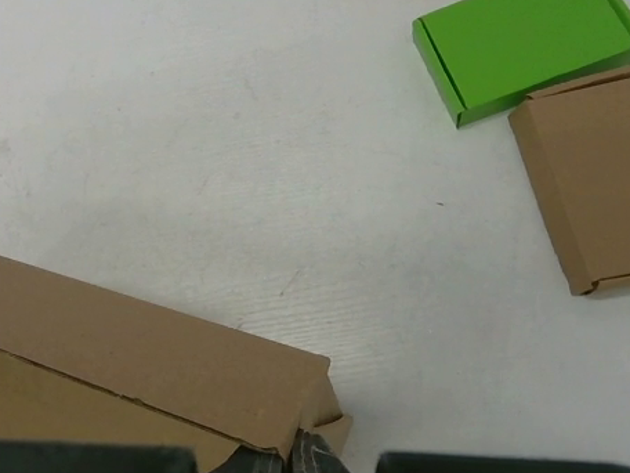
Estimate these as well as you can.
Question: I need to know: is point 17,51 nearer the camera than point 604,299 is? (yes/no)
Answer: no

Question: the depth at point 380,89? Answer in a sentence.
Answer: From the lens, point 380,89 is about 39 centimetres away.

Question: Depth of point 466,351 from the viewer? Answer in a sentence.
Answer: Point 466,351 is at a depth of 33 centimetres.

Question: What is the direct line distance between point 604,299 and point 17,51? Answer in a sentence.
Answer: The direct distance between point 604,299 and point 17,51 works out to 48 centimetres.

